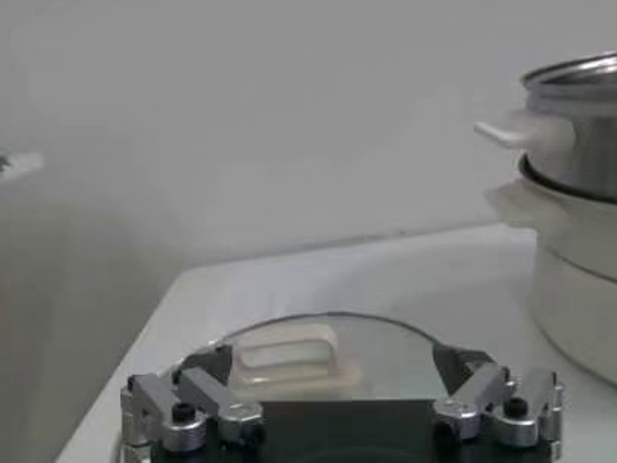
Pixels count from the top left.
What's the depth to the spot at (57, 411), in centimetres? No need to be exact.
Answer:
Close to 86 cm.
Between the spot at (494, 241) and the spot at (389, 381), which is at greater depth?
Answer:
The spot at (494, 241) is further away.
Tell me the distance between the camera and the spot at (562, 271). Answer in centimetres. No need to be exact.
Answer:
Looks like 38 cm.
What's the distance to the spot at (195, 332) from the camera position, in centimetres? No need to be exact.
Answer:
Looks like 55 cm.
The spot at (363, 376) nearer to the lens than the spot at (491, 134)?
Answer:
nope
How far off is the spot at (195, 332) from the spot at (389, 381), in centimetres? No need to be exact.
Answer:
I get 23 cm.
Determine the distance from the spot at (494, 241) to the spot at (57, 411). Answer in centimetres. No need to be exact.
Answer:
It comes to 77 cm.
